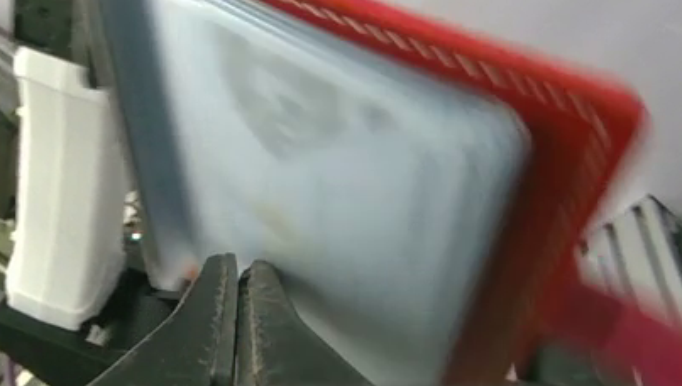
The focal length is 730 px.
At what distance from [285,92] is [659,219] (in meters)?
0.630

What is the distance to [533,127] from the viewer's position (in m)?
0.107

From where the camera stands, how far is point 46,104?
346 millimetres

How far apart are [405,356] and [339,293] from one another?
17 mm

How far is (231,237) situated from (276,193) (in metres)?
0.019

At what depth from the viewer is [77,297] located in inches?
16.25

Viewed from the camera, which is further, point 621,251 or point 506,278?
point 621,251

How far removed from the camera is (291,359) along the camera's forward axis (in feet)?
0.297

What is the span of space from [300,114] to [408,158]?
1.9cm

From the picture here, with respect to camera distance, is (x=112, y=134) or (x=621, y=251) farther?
(x=621, y=251)

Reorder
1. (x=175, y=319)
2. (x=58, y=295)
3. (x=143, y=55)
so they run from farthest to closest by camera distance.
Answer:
(x=58, y=295)
(x=143, y=55)
(x=175, y=319)

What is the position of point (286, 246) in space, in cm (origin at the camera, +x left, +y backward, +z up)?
(1.1, -13.8, -1.0)

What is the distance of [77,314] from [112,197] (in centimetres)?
7.8

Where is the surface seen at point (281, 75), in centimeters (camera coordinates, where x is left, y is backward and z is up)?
(1.0, -11.7, 1.9)

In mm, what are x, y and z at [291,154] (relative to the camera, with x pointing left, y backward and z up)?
(9, -125, 6)

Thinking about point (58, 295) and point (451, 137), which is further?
point (58, 295)

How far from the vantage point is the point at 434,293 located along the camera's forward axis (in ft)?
0.420

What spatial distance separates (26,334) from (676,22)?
21.47 inches

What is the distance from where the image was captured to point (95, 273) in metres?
0.414

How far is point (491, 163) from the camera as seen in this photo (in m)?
0.109

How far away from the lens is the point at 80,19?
1.010 ft

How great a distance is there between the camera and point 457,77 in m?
0.107

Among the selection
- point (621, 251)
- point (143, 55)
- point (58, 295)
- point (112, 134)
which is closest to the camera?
point (143, 55)
